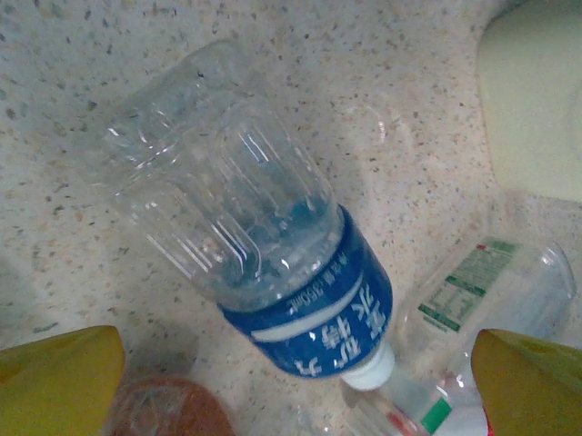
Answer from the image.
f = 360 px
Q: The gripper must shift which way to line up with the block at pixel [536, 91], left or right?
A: right
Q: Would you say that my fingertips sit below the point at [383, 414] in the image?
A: No.
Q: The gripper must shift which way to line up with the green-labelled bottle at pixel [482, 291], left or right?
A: right
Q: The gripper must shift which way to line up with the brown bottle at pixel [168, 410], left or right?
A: left
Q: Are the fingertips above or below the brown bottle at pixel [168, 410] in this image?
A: Above.
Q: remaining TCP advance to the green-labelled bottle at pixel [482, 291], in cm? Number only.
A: 9.9
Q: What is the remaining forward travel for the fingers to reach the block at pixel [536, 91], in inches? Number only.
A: 5.6
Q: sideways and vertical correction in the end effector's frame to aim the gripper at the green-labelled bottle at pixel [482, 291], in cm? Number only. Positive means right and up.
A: 11.0, -6.0
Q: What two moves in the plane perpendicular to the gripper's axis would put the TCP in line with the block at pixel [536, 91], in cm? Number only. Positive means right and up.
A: 13.4, 4.7
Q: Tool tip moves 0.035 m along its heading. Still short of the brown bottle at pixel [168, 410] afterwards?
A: No.
